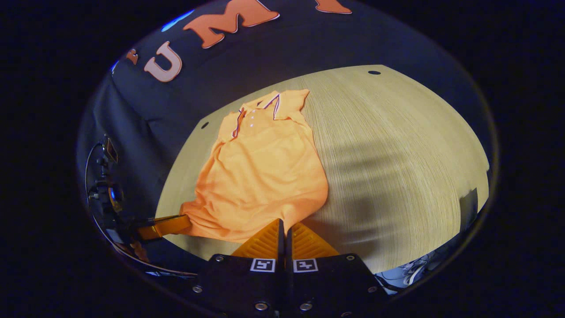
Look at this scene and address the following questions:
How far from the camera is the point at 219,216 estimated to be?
0.201 m

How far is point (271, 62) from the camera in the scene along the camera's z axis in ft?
1.402

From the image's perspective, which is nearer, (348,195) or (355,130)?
(348,195)

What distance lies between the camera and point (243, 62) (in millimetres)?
421

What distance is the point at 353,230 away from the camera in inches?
5.03

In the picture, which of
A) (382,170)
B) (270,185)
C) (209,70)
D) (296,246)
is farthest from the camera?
(209,70)

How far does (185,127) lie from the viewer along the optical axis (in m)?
0.720

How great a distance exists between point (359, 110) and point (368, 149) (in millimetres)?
113

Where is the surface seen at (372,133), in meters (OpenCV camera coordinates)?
(0.145, -0.054, 0.193)

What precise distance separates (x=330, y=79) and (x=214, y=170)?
45.8 cm

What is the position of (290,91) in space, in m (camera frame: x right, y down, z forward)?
(0.021, -0.239, 0.369)

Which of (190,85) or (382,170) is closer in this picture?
(382,170)

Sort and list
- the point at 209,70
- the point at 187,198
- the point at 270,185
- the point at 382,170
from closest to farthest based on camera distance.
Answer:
the point at 382,170
the point at 270,185
the point at 187,198
the point at 209,70

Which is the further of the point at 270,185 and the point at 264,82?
the point at 264,82

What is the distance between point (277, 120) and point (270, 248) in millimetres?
281

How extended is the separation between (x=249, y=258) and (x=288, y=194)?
0.410 feet

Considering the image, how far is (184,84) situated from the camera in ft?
1.540

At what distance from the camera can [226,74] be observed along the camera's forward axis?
0.466 metres

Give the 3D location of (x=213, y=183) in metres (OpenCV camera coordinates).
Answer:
(-0.140, 0.049, 0.256)

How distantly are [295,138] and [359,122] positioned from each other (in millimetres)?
124

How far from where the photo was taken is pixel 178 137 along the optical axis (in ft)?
2.470

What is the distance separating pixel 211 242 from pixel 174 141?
0.924 metres

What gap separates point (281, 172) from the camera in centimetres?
21.4
